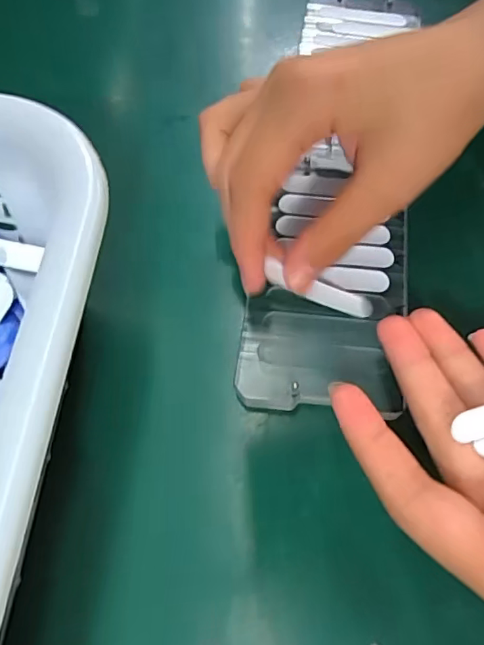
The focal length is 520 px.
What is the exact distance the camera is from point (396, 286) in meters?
0.221

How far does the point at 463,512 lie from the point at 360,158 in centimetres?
11.9

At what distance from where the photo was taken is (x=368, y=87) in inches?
6.46

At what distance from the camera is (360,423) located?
17.0 cm

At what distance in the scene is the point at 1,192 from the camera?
20.5 centimetres

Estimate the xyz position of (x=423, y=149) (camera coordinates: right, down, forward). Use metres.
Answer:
(0.065, -0.062, 0.172)

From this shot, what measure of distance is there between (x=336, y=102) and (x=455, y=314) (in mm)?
113

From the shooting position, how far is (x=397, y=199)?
0.598 ft

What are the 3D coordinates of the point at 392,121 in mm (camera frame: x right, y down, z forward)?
(53, -69, 168)

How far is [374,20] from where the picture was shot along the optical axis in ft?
0.918

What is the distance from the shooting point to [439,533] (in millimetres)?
146

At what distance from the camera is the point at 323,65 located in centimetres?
16.6

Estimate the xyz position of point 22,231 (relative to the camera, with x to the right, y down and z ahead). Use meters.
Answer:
(-0.085, -0.038, 0.221)

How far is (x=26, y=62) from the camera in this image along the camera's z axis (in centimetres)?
35.8

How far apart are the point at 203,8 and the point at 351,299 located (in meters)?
0.234

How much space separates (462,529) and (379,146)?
12.2 cm
